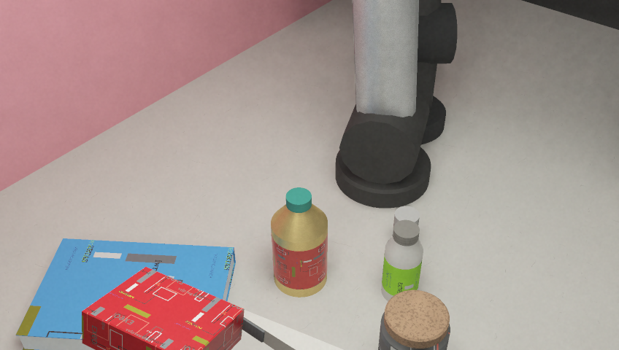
The bottle near [299, 245] is at a depth of 796 mm.
Along the camera's viewing axis, the jar near [414, 322] is 686 mm out.
The surface at [582, 300] sits 850 mm from the camera.
Of the box near [160, 317] and the surface at [57, 345], the shallower in depth is the box near [160, 317].
Measured in 3D, the distance from the bottle near [299, 245] to the jar near [414, 322] is 174 mm.
